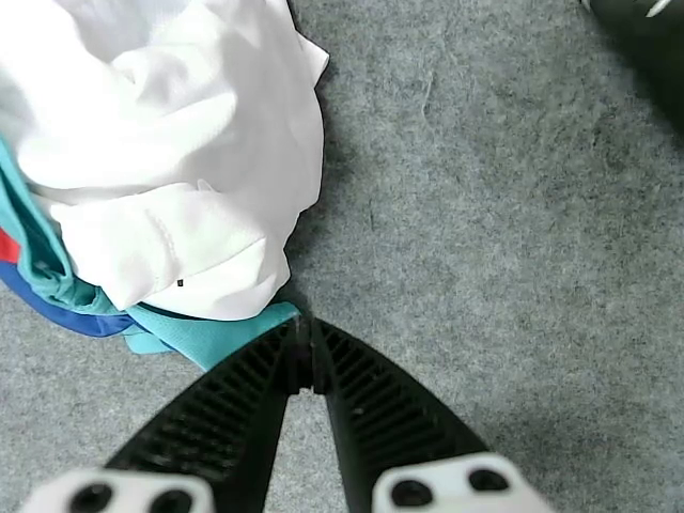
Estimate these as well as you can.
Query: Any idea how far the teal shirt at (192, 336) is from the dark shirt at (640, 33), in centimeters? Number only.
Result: 27
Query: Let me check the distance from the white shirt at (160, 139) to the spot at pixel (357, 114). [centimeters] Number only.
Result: 14
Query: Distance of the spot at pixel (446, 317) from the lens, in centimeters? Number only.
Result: 28
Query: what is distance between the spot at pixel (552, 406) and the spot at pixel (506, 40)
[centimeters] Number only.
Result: 20
